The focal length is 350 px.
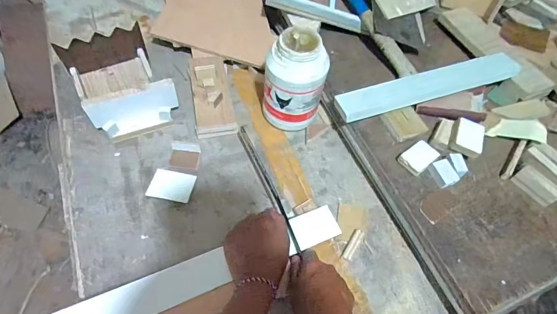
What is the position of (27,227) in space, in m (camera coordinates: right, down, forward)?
(-0.989, 0.276, 1.362)

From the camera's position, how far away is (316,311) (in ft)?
1.212

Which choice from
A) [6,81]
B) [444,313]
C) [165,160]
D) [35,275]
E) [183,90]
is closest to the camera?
[444,313]

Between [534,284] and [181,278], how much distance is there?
1.475 ft

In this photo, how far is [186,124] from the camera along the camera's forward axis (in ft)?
1.965

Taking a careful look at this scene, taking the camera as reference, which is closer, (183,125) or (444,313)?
(444,313)

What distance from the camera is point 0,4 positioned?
175.3 cm

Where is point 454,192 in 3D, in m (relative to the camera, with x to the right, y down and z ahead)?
(0.258, 0.052, 0.507)

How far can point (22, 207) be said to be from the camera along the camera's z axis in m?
1.384

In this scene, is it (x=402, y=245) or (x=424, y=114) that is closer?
(x=402, y=245)

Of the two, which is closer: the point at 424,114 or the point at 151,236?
the point at 151,236

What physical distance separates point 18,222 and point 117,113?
3.840 ft

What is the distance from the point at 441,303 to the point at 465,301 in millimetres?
48

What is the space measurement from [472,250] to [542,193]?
15.2cm

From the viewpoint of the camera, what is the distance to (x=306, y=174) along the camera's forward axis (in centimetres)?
56.7

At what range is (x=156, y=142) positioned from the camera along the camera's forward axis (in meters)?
0.577

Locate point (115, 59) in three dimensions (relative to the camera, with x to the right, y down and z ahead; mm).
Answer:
(-277, -165, 586)

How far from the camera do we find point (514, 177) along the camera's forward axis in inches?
20.69

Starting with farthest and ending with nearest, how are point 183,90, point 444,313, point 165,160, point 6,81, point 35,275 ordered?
point 6,81
point 35,275
point 183,90
point 165,160
point 444,313

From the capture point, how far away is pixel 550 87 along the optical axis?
604 mm

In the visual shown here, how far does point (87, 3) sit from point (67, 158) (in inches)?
16.30

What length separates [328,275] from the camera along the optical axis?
40.3cm

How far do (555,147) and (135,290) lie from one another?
2.132ft
